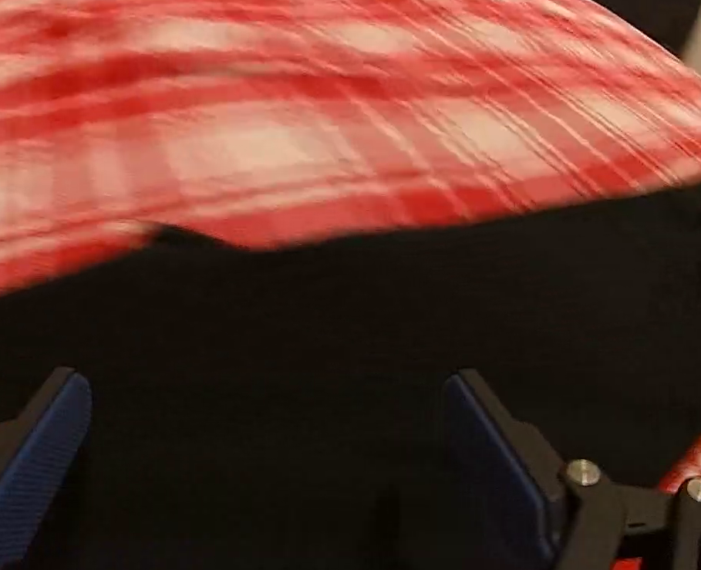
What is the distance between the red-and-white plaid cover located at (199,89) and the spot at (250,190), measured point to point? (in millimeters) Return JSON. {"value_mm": 102}
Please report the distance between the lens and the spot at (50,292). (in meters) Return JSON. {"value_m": 0.146}
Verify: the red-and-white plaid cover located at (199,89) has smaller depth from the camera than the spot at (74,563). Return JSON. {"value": false}
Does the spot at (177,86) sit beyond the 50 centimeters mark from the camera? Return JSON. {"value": false}
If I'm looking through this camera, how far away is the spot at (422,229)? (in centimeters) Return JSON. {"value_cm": 20.8}
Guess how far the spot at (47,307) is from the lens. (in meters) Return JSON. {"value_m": 0.142}
